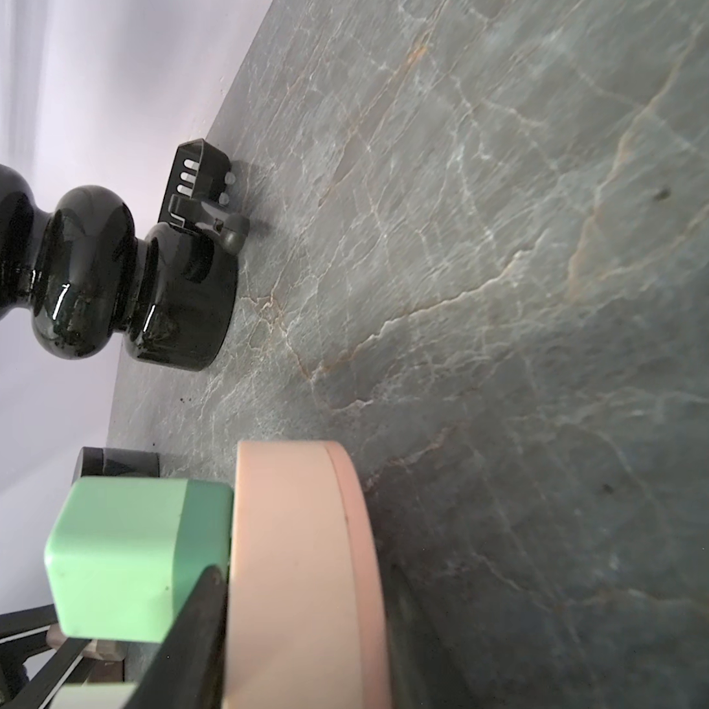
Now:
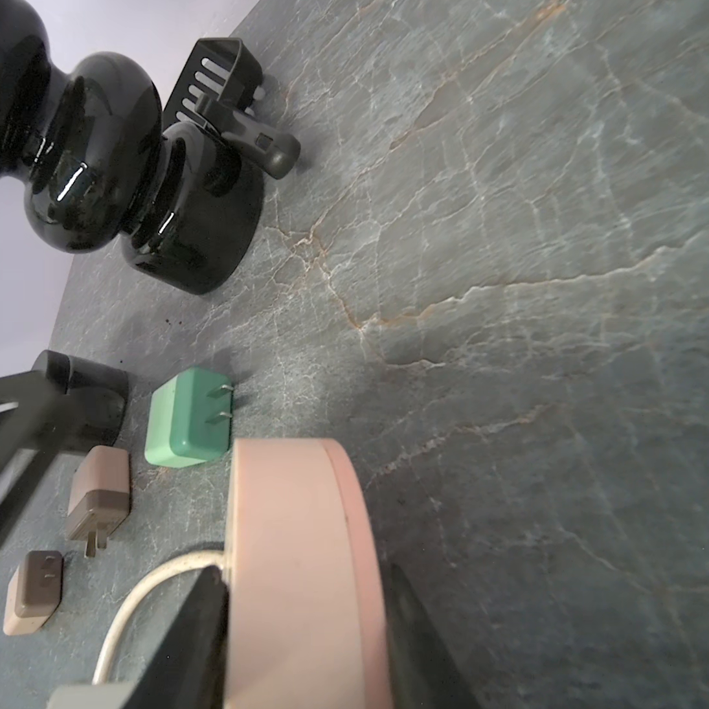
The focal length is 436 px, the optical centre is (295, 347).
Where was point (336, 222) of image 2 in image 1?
[287, 282]
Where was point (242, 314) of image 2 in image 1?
[230, 382]
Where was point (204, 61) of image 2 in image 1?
[186, 162]
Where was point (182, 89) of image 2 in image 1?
[172, 190]
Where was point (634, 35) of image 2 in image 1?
[477, 60]
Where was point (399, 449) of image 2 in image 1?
hidden
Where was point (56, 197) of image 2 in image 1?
[52, 316]
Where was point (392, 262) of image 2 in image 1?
[327, 311]
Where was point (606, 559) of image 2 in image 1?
[511, 580]
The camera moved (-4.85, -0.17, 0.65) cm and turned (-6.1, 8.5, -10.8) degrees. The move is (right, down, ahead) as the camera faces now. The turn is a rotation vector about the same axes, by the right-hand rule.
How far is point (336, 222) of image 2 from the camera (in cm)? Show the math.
Match in image 1: (287, 282)
Lens distortion: small, but non-square pixels can throw off triangulation
Estimated depth ≈ 21.1 cm
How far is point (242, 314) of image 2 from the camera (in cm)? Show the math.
Match in image 1: (230, 382)
Lens distortion: small
Corrected for the turn = (230, 382) rotated by (6.1, -8.5, 10.8) degrees = (161, 317)
Parallax in x = 161 - 242 = -81 px
Pixels from centre = 161 - 295 = -134 px
Depth = (focal length · move right - pixels from centre · move ahead) / parallax = (436 · (-4.85) - (-134) · 0.65) / (-81) = (-2114.6 - (-87.1)) / (-81) = -2027.5 / (-81) = 25.0 cm
